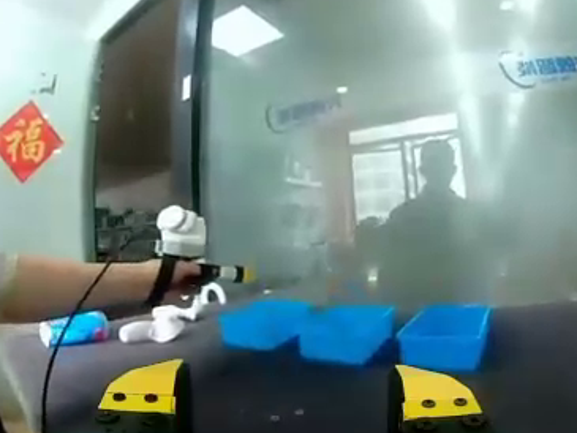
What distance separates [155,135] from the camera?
1358 mm

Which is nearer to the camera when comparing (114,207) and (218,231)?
(218,231)

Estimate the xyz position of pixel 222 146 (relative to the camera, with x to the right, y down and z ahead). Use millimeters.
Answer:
(-214, -226, 1050)

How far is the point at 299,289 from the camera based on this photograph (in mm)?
891

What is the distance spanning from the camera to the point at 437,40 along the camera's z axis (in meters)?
0.656

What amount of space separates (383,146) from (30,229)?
167.3 cm

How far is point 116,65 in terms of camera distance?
5.232 ft

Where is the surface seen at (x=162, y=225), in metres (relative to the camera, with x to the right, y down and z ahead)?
(-0.178, 0.013, 0.449)

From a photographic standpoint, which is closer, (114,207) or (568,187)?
(568,187)

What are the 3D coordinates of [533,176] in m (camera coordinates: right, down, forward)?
(0.507, -0.081, 0.556)

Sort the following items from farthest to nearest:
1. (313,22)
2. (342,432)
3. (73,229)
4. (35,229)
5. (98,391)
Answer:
(73,229) → (35,229) → (313,22) → (98,391) → (342,432)

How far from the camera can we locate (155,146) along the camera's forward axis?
1.360 metres

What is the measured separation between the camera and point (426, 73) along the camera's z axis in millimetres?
680

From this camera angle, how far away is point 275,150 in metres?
0.928

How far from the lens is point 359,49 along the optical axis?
0.772 m

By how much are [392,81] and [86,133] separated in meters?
1.661

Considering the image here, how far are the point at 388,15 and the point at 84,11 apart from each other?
74.43 inches

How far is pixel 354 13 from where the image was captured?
773 millimetres

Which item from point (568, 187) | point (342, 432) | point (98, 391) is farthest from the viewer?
point (568, 187)

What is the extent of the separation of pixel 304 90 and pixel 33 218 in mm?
1488

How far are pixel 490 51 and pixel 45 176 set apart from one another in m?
1.940

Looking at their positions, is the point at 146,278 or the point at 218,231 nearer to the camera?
the point at 146,278

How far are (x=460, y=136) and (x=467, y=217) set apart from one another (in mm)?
176
